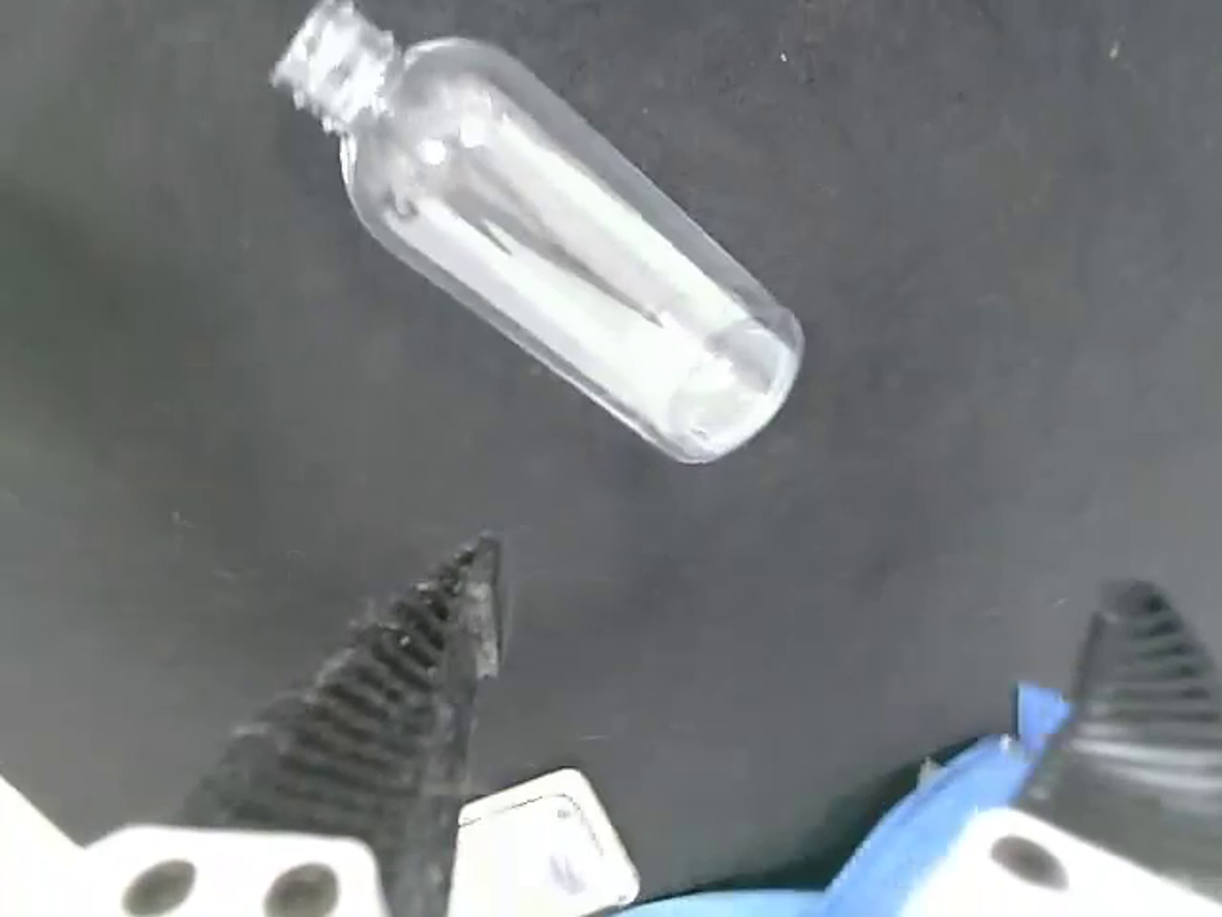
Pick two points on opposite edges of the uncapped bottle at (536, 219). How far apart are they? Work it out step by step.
Physical size ≈ 4.9 cm
Edge pixels: (462, 304), (605, 142)
Size in pixels = √((605 − 462)² + (304 − 142)²) = 216 px
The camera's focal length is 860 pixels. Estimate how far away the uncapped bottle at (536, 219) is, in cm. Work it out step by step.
Distance from the camera = focal length × physical size ÷ size in pixels = 860 × 4.9 ÷ 216 = 19.5 cm
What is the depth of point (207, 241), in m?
0.186
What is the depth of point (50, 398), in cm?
19.4
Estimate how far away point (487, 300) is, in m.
0.204
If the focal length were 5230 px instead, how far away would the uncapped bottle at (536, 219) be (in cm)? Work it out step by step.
Distance from the camera = focal length × physical size ÷ size in pixels = 5230 × 4.9 ÷ 216 = 118.6 cm
